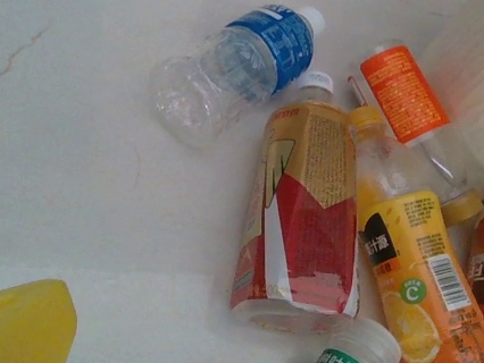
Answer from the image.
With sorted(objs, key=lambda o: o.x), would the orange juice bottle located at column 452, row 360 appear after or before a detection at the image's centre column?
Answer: After
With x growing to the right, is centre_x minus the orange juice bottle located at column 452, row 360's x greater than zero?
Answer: No
